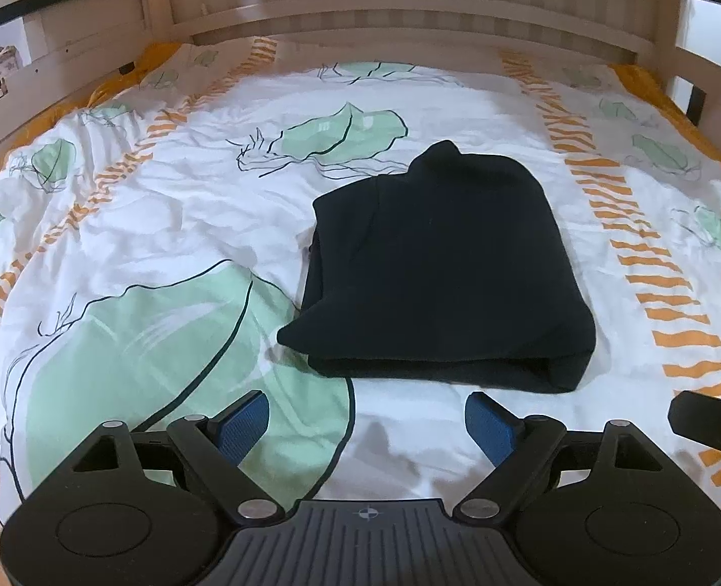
Distance of the bed at 134,256 from the lens (cm)? Digits only. -> 34.3
The dark navy garment at 442,273 from the bed at 134,256, distance (cm)? Digits only. -> 30.8
depth of the spot at 279,8
(Unit: cm) Digits only. -> 100.1
Which one is farther, camera-wise: the wooden headboard at 422,19 or the dark navy garment at 442,273? -> wooden headboard
please estimate depth for the spot at 149,265
(Unit: cm) Digits only. -> 31.3
Which one is more distant from the lens: the spot at 441,295 or the spot at 544,72? -> spot at 544,72
Work out how far the spot at 544,72 is from the wooden headboard at 422,19. (Unit: cm) Digits only. -> 44.4
For the spot at 599,110 and the spot at 392,319, whose distance to the camera is larger? -> spot at 599,110
